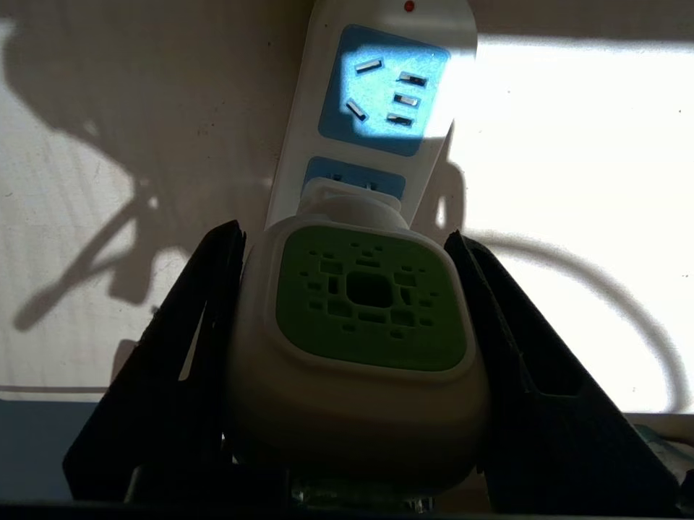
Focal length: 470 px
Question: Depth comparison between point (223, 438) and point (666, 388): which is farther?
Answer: point (666, 388)

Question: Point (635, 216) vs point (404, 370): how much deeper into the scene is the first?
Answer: around 144 millimetres

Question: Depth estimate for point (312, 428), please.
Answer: around 74 millimetres

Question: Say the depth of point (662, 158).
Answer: around 210 millimetres

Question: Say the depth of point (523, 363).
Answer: around 86 millimetres

